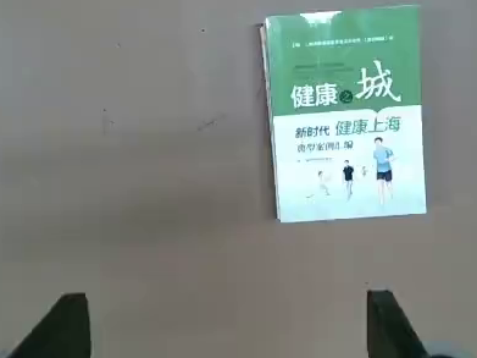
Left or right of the gripper: the book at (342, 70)?
A. right
B. left
Answer: A
Is moving up or moving down in the wrist cam view what aims the gripper at the book?
A. down
B. up
Answer: B
Along the approach axis only, how far from the fingertips to the book?
A. 224 mm
B. 128 mm
C. 73 mm
D. 393 mm
Answer: D
